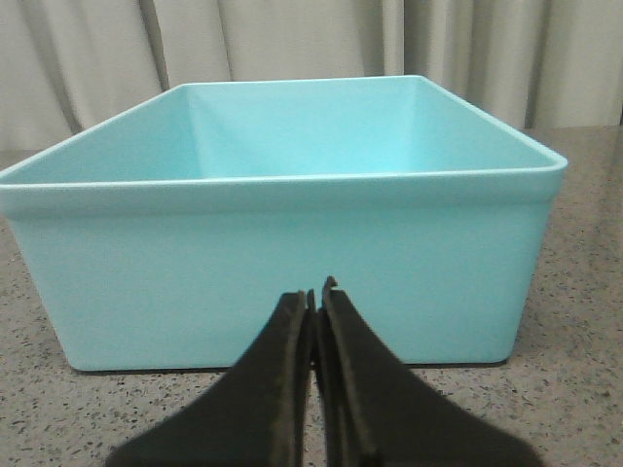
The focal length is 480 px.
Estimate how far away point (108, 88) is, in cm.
63.7
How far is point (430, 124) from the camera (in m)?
0.409
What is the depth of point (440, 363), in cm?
23.5
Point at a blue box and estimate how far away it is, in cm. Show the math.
Location: (165, 224)
Opposite edges: (12, 228), (547, 217)
Apparent size = sqrt((547 - 12)**2 + (228 - 217)**2) = 535 px
Physical size ~ 22.0 cm
Distance from the camera = focal length * physical size / apparent size = 480 * 22.0 / 535 = 19.7 cm
